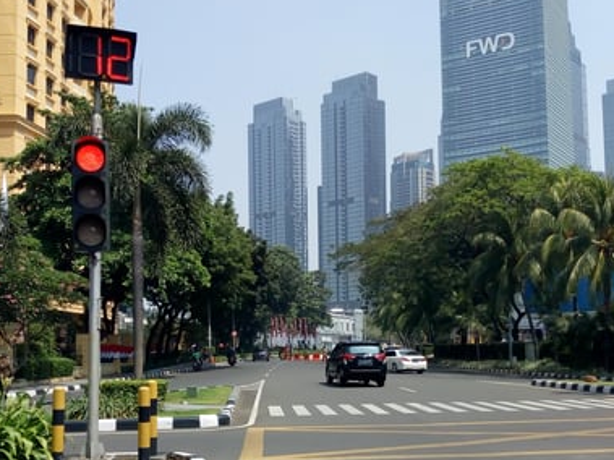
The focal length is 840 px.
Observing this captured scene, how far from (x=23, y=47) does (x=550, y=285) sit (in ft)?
116

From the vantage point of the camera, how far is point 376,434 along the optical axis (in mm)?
14156

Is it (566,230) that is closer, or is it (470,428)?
(470,428)

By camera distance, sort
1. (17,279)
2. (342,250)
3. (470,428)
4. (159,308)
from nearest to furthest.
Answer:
(470,428), (17,279), (159,308), (342,250)

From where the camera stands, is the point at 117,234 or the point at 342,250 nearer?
the point at 117,234

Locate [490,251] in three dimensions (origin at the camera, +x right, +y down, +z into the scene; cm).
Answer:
(976, 118, 4477)

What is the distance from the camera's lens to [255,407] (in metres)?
21.1

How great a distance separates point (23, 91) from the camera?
53.5m

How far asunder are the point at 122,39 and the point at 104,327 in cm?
3823

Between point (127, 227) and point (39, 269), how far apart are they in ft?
16.0

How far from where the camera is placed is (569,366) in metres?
38.5

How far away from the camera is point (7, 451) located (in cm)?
838

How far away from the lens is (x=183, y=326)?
6346cm

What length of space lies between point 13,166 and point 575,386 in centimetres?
2734

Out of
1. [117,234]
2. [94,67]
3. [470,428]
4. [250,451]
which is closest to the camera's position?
[94,67]

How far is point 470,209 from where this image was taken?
48.9m

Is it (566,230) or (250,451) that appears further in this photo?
(566,230)

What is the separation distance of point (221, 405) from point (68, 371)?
21.2 meters

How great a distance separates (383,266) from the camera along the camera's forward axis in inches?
2278

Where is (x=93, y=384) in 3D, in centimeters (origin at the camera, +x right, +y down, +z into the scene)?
(-242, 175, 947)

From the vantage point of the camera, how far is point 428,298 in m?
55.2

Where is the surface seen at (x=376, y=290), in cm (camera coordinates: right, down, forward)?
(530, 464, 6376)

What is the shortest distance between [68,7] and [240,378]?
3568 cm
